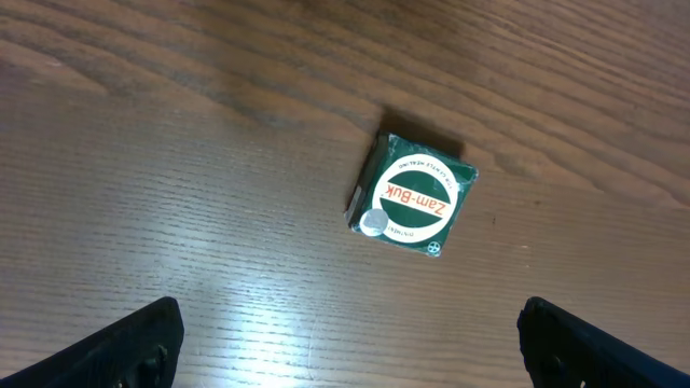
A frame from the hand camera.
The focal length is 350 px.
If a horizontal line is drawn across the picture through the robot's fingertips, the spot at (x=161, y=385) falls below it.
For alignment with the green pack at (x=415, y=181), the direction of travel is right.
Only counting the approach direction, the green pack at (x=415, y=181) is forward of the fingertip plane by 12.2 centimetres.
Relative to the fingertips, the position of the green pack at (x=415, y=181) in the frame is higher.
